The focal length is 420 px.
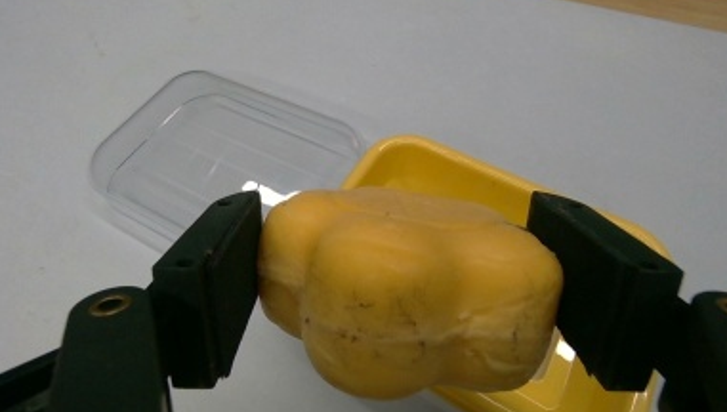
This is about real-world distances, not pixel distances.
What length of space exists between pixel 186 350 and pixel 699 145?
269 mm

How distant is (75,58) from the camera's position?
0.29 metres

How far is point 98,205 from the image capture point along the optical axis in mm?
223

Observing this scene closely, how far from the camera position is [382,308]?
6.8cm

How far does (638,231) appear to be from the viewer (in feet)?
0.52

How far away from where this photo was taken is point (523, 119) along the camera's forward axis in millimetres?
240

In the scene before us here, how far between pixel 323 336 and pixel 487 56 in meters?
0.25

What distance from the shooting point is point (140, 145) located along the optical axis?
0.797 ft

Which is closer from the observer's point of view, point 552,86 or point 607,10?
point 552,86

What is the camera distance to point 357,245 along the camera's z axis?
71 mm

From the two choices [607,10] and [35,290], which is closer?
[35,290]

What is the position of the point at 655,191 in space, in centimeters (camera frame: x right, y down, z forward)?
(14.8, -0.7, 21.1)

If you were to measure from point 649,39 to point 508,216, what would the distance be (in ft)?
0.63

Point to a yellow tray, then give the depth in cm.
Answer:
(432, 170), 19.1 cm

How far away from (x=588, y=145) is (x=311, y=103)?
0.525 feet

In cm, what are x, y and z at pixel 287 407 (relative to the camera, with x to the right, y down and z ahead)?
(-3.1, 8.1, 16.6)

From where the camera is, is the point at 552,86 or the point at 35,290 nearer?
the point at 35,290

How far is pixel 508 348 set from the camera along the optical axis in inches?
2.90
